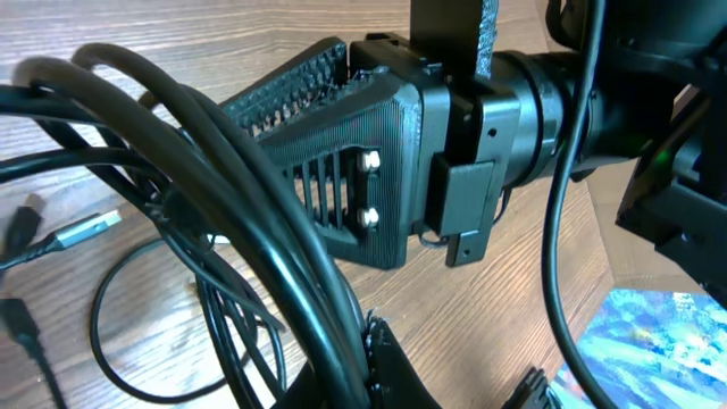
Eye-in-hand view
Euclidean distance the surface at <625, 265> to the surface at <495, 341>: 50.2 centimeters
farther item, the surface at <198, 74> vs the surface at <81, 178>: the surface at <198, 74>
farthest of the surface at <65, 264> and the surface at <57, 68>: the surface at <65, 264>
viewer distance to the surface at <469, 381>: 52.5 centimeters
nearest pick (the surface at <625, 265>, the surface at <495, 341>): the surface at <495, 341>
